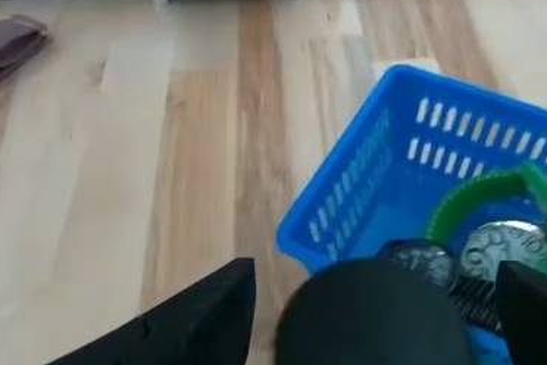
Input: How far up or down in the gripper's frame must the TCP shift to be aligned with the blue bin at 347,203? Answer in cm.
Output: Down by 2.1 centimetres.
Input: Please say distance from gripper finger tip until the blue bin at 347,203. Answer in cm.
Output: Approx. 10.6 centimetres.
